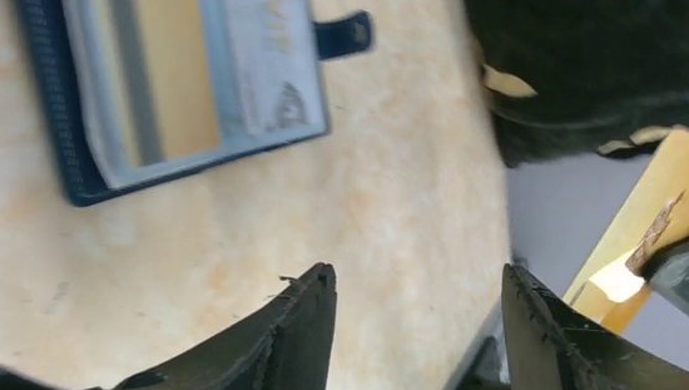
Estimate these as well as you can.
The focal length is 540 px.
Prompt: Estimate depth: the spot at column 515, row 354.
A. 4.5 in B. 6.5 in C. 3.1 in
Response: A. 4.5 in

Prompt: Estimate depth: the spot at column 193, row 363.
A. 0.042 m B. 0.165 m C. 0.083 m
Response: C. 0.083 m

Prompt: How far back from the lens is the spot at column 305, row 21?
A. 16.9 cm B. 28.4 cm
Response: B. 28.4 cm

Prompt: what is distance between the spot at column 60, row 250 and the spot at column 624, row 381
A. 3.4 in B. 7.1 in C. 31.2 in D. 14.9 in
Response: B. 7.1 in

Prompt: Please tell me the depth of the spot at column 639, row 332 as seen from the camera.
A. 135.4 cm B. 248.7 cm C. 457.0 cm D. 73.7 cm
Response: D. 73.7 cm

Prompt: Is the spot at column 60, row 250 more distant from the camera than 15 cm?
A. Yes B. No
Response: A. Yes

